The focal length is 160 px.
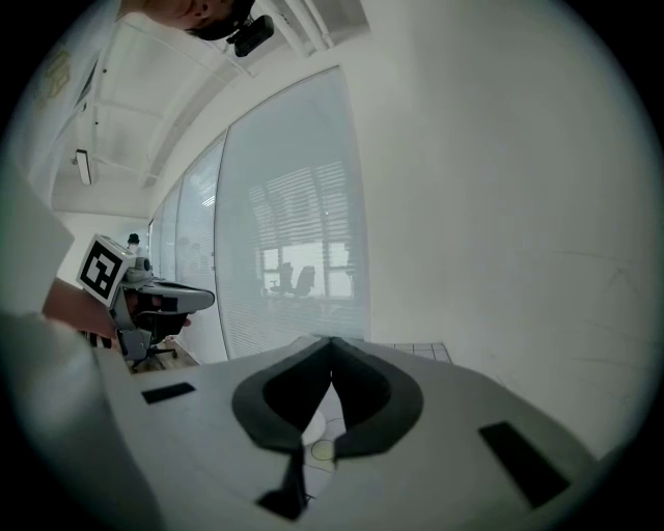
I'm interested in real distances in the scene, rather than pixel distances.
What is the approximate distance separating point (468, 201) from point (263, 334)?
1.137 m

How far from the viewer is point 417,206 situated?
0.494 metres

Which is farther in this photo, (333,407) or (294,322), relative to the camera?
(294,322)

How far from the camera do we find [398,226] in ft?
1.714

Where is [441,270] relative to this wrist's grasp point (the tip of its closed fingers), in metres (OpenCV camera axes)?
(0.378, -0.028, 0.359)

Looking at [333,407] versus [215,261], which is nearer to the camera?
[333,407]

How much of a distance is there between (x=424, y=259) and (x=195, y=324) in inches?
77.79

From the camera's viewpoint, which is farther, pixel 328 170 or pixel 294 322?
pixel 294 322

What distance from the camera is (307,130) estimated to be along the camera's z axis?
67.0 centimetres

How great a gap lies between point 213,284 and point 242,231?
20.67 inches

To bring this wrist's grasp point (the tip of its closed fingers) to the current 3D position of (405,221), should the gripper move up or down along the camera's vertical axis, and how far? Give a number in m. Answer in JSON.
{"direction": "up", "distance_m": 0.200}

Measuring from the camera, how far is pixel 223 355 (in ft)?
3.387

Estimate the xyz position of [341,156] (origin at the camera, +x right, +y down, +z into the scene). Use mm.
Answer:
(45, -466, 603)

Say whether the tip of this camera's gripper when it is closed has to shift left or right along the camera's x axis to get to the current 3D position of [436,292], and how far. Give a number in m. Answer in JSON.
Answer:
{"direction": "right", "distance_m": 0.365}

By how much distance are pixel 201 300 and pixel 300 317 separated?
1.862 ft

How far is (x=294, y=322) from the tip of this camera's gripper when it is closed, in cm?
68.3

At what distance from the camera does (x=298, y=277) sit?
2.306ft

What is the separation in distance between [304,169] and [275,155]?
0.258 m

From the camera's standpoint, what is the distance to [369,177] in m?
0.559

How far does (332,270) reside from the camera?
0.639 metres

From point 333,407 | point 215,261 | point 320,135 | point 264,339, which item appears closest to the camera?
point 333,407

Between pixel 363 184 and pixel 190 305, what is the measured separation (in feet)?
2.073

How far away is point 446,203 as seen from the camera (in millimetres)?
444

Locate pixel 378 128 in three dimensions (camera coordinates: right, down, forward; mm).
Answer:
(199, -579, 532)

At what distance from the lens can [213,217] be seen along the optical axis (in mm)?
1002

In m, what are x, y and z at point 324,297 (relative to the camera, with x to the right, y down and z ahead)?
(-0.032, 0.146, 0.656)

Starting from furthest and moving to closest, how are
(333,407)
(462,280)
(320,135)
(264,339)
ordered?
(264,339)
(320,135)
(462,280)
(333,407)
